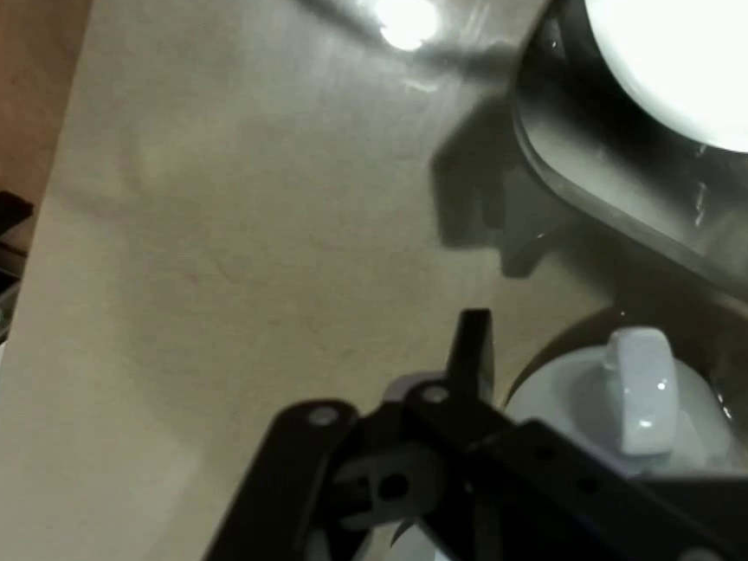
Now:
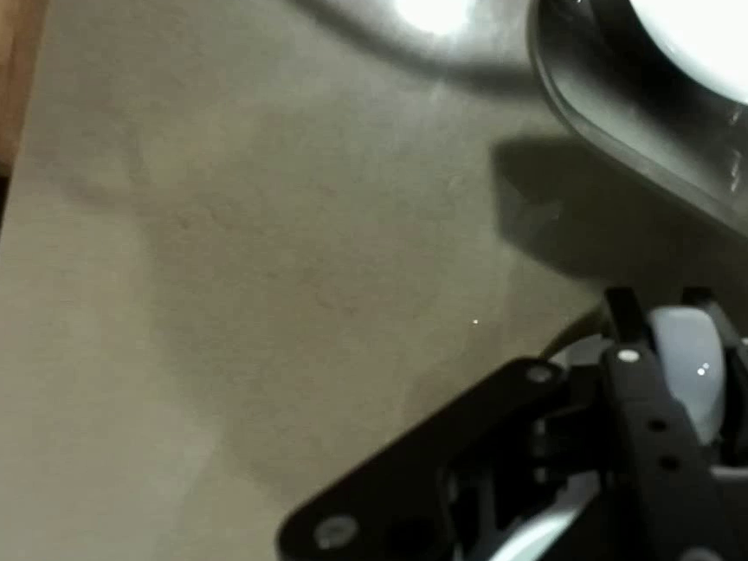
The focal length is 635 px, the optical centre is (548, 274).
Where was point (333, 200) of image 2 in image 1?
[325, 249]
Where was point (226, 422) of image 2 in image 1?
[223, 452]
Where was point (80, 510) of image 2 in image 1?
[79, 538]
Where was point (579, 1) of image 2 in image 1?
[554, 45]
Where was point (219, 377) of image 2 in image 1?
[217, 411]
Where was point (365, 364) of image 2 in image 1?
[355, 396]
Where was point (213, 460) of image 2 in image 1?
[210, 488]
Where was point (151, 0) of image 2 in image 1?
[158, 75]
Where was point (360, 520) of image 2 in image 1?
on the gripper
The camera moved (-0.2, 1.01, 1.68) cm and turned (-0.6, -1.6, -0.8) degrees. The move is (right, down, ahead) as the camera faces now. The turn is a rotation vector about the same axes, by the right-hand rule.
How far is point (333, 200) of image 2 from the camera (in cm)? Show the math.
Same point in image 1: (325, 249)
Lens distortion: small
Without the rotation = (325, 249) rotated by (0.6, 1.6, 0.8) degrees = (345, 240)
Disparity in y = 240 − 200 = 40 px
Pixels from centre = 240 − 274 = -34 px
Depth = (focal length × move down − pixels from centre × move ahead) / disparity = (635 × 1.01 − (-34) × 1.68) / 40 = (641.35 − (-57.12)) / 40 = 698.47 / 40 = 17.5 cm
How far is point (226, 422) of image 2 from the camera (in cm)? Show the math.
Same point in image 1: (223, 452)
Lens distortion: small
Without the rotation = (223, 452) rotated by (0.6, 1.6, 0.8) degrees = (244, 438)
Disparity in x = 244 − 226 = 18 px
Pixels from centre = 244 − 548 = -304 px
Depth = (focal length × move right − pixels from centre × move ahead) / disparity = (635 × (-0.2) − (-304) × 1.68) / 18 = (-127 − (-510.72)) / 18 = 383.72 / 18 = 21.3 cm
